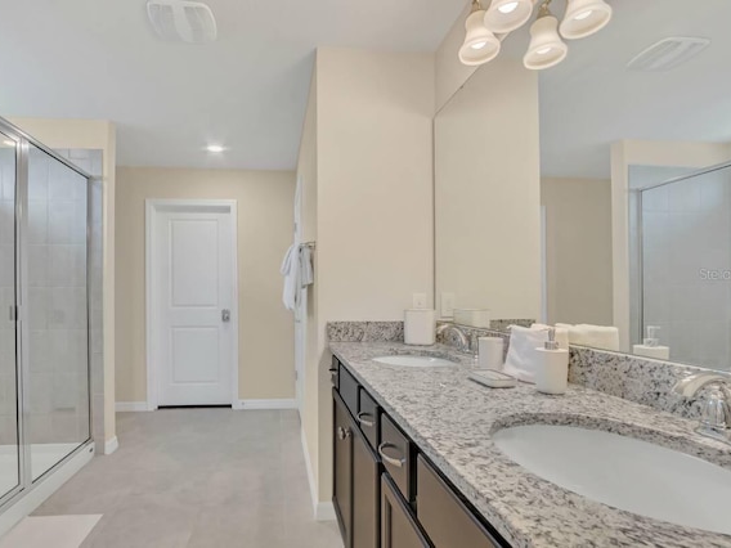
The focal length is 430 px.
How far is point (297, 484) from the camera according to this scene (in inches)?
103

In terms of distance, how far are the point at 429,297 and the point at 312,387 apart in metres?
0.87

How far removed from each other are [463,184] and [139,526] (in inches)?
90.5

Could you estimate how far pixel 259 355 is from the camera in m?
4.28

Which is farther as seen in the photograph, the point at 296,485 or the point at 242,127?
the point at 242,127

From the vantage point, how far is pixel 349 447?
1.68m

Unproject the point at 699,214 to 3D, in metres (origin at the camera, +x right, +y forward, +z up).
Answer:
(0.67, 0.90, 0.12)

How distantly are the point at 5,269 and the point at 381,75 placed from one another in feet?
7.84

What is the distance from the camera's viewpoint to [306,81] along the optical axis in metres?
2.57

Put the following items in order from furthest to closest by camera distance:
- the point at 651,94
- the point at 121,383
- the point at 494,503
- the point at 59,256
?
the point at 121,383 > the point at 59,256 > the point at 651,94 > the point at 494,503

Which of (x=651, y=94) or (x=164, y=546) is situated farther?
(x=164, y=546)

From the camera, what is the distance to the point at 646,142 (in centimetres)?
103

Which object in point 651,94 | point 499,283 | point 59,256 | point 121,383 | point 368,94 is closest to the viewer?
point 651,94

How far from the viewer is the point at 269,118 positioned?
3.09 m

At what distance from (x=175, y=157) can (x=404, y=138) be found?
2.51 meters

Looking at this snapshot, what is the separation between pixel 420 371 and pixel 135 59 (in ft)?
7.13

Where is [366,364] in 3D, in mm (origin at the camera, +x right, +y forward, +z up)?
(1, 1618, -338)

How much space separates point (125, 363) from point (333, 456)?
9.63ft

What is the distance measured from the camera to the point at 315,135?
2.27 metres

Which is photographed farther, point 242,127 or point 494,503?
point 242,127

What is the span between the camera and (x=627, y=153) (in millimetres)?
1086

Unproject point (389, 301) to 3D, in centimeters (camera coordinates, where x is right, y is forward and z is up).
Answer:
(12, 227, -14)

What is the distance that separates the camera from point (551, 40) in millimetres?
1378
